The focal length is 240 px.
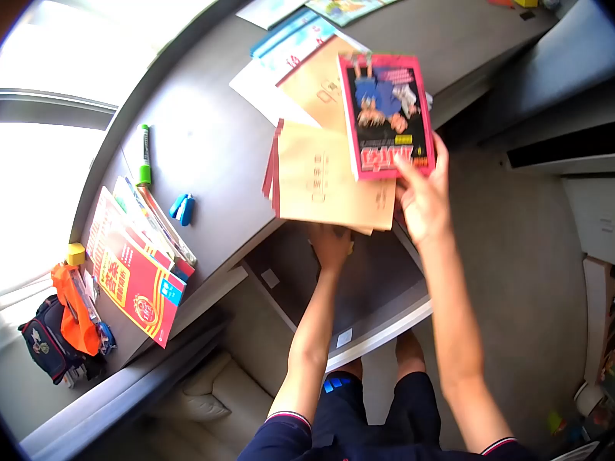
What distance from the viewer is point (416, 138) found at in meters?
0.294

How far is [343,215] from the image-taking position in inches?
13.95

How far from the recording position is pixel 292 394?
0.298m

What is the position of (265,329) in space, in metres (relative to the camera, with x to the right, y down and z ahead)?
(-0.260, 0.602, 1.342)

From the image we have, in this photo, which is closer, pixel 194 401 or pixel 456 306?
pixel 456 306

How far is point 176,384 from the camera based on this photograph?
0.928 meters

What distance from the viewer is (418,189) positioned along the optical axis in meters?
0.278

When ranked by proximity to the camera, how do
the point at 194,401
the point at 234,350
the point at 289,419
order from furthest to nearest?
1. the point at 234,350
2. the point at 194,401
3. the point at 289,419

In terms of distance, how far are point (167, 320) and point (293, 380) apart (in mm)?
283

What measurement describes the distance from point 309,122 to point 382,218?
6.97 inches

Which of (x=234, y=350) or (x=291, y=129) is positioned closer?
(x=291, y=129)

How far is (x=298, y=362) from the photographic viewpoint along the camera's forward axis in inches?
14.66

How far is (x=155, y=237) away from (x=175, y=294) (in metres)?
0.117

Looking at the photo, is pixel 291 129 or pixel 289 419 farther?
pixel 291 129

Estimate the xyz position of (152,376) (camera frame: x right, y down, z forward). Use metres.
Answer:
(-0.673, 0.610, 0.700)

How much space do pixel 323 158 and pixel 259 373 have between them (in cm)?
148.0

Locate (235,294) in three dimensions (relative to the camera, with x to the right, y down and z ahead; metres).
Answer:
(-0.458, 0.402, 1.413)

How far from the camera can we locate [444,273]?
26.8 cm

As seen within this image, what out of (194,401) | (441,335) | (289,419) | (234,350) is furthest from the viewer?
(234,350)

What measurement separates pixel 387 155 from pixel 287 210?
178 millimetres

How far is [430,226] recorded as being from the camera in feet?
0.886

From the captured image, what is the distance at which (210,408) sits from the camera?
3.179ft

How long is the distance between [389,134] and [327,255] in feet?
1.156
